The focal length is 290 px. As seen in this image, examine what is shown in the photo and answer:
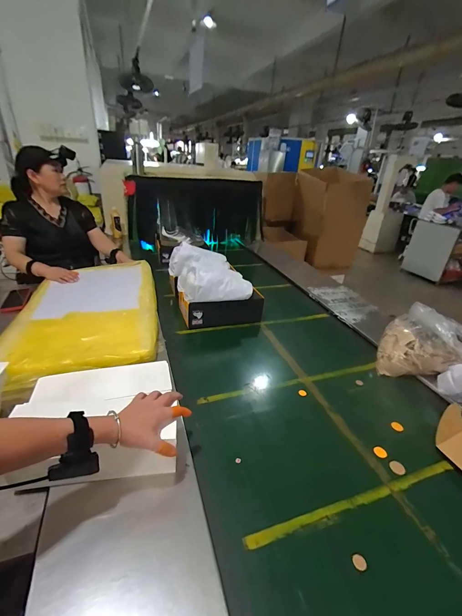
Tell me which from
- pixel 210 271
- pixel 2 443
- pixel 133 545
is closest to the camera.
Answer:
pixel 2 443

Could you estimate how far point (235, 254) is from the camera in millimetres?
2280

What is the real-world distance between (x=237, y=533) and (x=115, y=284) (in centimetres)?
120.3

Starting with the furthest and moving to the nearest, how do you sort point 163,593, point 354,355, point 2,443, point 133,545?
point 354,355 > point 133,545 > point 163,593 > point 2,443

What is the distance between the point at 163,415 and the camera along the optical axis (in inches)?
21.48

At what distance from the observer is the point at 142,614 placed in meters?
0.42

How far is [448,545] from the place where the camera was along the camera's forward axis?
0.56 metres

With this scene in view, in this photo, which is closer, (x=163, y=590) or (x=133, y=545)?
(x=163, y=590)

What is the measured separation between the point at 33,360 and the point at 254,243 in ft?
6.32

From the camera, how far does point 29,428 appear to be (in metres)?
0.41

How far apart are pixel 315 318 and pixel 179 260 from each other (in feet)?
2.23

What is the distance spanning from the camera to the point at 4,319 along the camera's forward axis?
113.6 centimetres

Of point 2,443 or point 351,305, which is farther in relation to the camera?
point 351,305

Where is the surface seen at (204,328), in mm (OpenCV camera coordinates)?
(-105, 81, 1145)

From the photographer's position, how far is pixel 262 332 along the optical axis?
3.737 feet

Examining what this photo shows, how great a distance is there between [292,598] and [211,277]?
0.87 metres

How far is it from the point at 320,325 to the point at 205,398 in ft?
2.25

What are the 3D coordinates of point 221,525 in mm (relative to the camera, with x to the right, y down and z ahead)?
(-18, 408, 539)

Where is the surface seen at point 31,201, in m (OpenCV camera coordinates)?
(-1.021, -0.547, 1.469)

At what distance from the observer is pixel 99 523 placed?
50.7cm

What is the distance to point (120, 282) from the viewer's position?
1.44 meters

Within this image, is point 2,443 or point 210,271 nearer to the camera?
point 2,443

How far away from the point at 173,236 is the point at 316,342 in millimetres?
1128
